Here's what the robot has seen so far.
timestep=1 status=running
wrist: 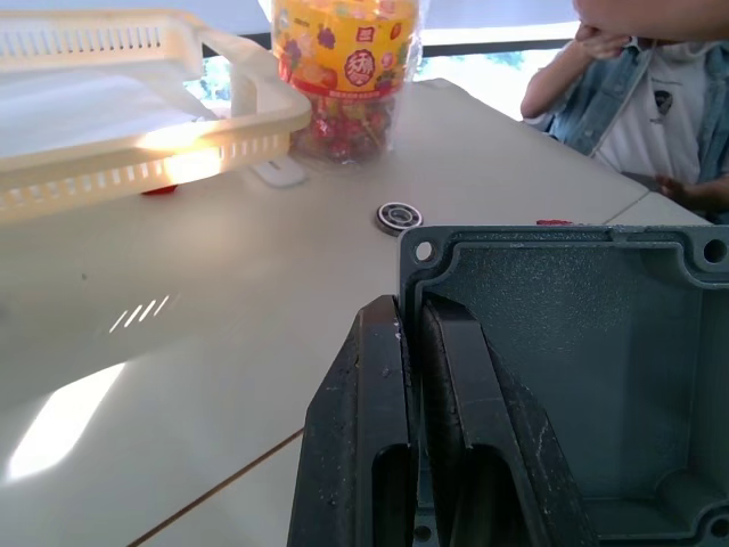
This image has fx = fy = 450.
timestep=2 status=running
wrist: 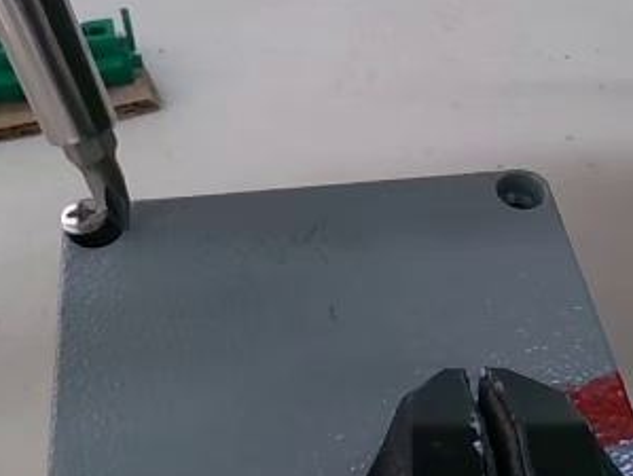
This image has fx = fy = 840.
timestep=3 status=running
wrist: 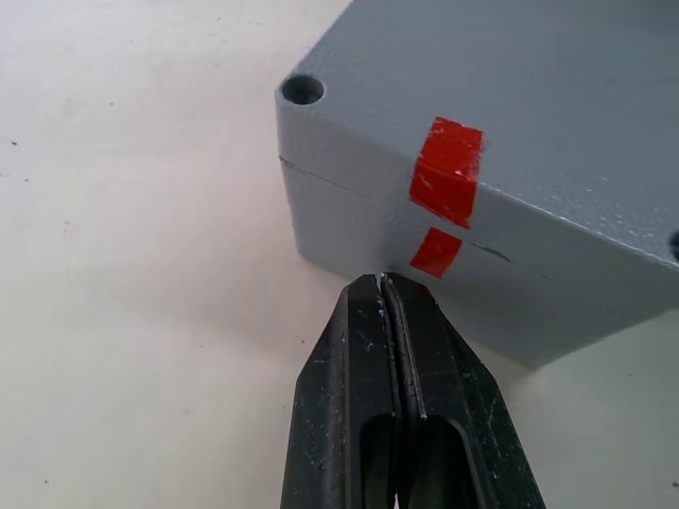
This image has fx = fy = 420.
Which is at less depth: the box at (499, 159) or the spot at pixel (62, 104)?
The box at (499, 159)
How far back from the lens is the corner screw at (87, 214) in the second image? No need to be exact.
~123 millimeters
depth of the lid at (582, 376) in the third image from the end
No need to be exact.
~108 millimeters
